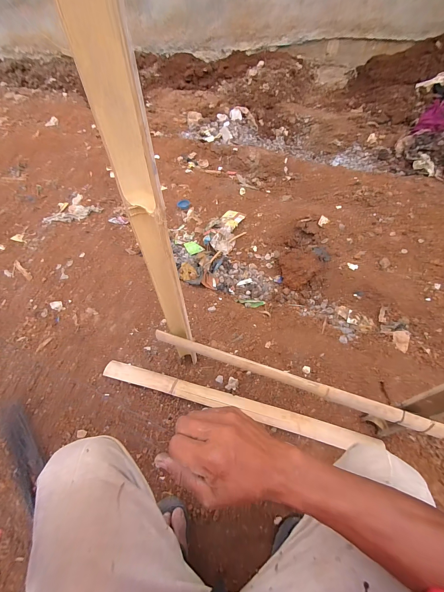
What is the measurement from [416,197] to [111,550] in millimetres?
1737

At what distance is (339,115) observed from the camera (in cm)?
196.1

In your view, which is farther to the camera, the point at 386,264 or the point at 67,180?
the point at 67,180

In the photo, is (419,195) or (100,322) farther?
(419,195)

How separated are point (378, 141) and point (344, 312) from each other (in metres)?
1.487

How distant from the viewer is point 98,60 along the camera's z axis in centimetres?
24.8

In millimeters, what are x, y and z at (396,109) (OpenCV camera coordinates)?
(1277, -1364, 1863)

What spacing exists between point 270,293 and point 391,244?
0.612 m

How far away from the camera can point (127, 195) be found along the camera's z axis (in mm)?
349

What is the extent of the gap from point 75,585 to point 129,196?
0.470 m

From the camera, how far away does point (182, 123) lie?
2.031 meters

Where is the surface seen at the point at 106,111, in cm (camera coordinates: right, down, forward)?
(-12.6, -20.2, 27.8)

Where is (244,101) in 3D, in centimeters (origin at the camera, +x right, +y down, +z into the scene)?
(17.5, -153.8, 201.5)

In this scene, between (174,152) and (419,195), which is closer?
(419,195)

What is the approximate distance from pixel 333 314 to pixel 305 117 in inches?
69.34

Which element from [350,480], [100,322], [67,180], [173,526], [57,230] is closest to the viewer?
[350,480]

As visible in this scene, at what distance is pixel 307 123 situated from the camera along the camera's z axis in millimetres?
1971

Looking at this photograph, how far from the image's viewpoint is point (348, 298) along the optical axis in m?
1.043

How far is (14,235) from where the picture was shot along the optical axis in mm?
1302

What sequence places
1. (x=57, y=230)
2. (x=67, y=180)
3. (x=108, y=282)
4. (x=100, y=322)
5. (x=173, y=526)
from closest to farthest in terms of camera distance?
1. (x=173, y=526)
2. (x=100, y=322)
3. (x=108, y=282)
4. (x=57, y=230)
5. (x=67, y=180)

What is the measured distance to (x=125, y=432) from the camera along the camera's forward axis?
70.0 cm

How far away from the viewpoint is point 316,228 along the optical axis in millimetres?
1241

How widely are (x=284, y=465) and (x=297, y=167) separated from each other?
5.338 ft
